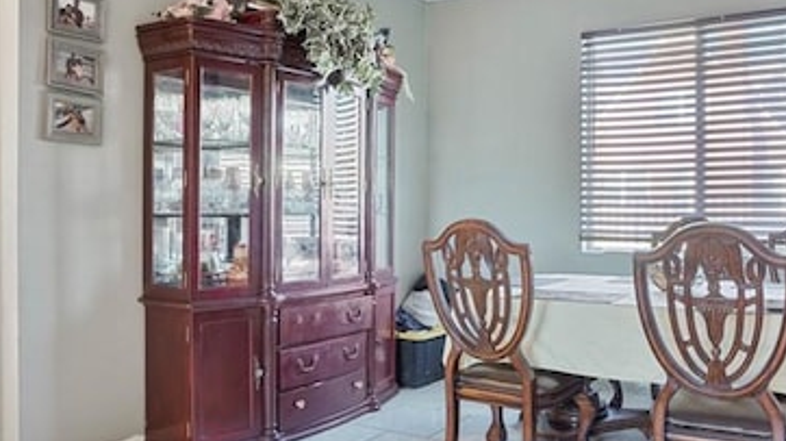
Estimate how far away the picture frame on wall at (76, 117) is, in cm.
293.0
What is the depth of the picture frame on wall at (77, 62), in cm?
292.6
